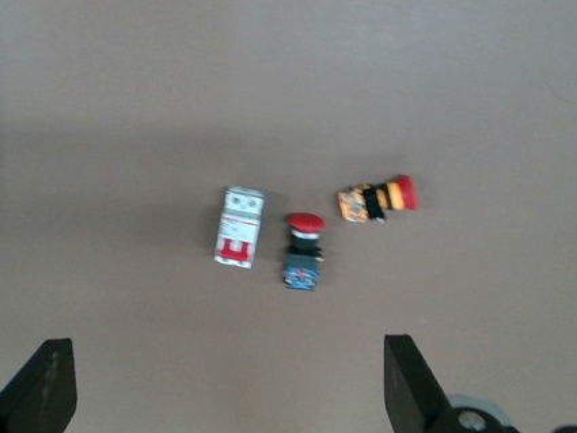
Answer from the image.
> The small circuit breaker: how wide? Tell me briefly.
Close to 4.0 centimeters.
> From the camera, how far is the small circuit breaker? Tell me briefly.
51.9 centimeters or so.
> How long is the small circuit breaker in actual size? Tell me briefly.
Around 7.8 centimeters long.
